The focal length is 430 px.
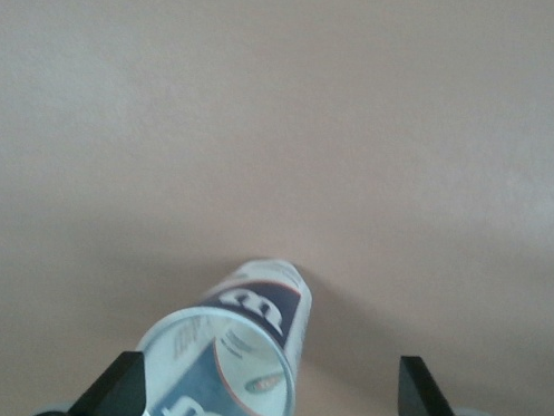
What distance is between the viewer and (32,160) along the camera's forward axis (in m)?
0.43

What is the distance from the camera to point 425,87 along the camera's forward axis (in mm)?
378

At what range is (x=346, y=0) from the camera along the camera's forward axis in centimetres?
38.7

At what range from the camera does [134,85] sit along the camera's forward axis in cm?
41.3

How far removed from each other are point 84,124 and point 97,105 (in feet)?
0.07

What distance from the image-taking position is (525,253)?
36.8cm

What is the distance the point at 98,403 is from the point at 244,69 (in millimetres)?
333

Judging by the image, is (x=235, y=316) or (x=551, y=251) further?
(x=551, y=251)

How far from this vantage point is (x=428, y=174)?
0.38m

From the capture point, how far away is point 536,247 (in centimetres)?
36.6

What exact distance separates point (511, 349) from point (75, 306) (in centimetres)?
40.8

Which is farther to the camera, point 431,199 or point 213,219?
point 213,219

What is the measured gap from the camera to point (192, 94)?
40.6 cm

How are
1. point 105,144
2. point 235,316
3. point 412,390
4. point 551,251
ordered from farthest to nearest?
point 105,144, point 551,251, point 235,316, point 412,390

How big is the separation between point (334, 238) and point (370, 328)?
0.290 ft

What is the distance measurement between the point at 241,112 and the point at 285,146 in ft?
0.17

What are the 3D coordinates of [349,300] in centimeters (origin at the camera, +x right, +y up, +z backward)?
(6.6, -8.4, -38.9)

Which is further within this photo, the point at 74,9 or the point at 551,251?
the point at 74,9

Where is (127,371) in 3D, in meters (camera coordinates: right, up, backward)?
(-0.048, -0.053, -0.139)

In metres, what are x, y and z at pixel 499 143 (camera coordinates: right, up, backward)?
(0.196, 0.057, -0.370)

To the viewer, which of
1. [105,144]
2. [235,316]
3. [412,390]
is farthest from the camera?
[105,144]

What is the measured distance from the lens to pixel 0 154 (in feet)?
1.42

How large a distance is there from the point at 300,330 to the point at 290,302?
0.060ft
